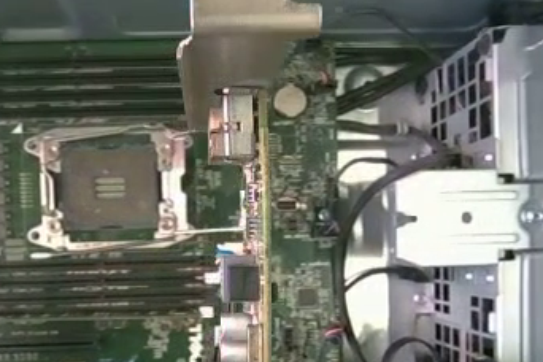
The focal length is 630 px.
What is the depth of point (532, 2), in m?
0.317
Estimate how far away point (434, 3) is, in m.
0.340
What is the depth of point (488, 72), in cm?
32.1
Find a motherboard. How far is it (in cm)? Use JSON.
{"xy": [40, 242], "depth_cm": 38.6}
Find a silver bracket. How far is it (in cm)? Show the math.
Position in the image: (464, 218)
Opposite edges: (478, 170), (478, 264)
Apparent size = 264 − 170 = 94 px
Actual size ≈ 4.8 cm
Distance from the camera = focal length × actual size ÷ apparent size = 630 × 4.8 ÷ 94 = 32.2 cm
